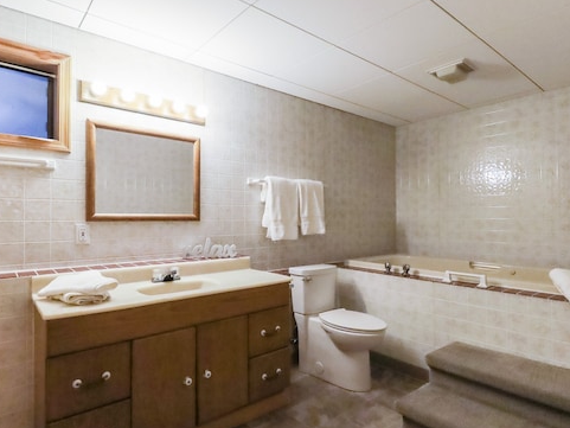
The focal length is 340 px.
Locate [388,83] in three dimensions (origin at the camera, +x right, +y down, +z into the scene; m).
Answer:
(0.81, -1.02, 2.71)

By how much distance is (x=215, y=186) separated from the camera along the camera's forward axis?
8.09 ft

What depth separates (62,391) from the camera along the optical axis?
4.30ft

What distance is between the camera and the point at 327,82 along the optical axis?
2.68 meters

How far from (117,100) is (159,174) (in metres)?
0.49

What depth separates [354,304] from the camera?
9.54 ft

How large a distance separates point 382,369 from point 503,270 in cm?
139

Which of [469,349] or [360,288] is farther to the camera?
[360,288]

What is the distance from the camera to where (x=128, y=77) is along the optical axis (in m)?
2.12

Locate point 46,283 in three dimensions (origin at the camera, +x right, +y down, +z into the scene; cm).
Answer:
(-117, 35, 167)

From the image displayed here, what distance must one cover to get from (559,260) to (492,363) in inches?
60.0

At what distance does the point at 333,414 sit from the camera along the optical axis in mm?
1979

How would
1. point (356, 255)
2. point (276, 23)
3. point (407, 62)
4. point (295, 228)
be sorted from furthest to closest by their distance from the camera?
point (356, 255) → point (295, 228) → point (407, 62) → point (276, 23)

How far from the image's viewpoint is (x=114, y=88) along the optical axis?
6.72ft

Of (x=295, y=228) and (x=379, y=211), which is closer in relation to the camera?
(x=295, y=228)

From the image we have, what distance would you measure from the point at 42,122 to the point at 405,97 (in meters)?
2.69

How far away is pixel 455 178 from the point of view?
343cm

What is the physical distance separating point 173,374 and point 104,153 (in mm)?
1304

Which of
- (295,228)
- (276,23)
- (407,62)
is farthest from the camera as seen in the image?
(295,228)

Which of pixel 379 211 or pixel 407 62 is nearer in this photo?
pixel 407 62

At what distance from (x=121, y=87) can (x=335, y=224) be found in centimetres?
209

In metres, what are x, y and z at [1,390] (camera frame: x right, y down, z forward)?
(-1.34, 0.84, 1.60)

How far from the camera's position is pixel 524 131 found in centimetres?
300
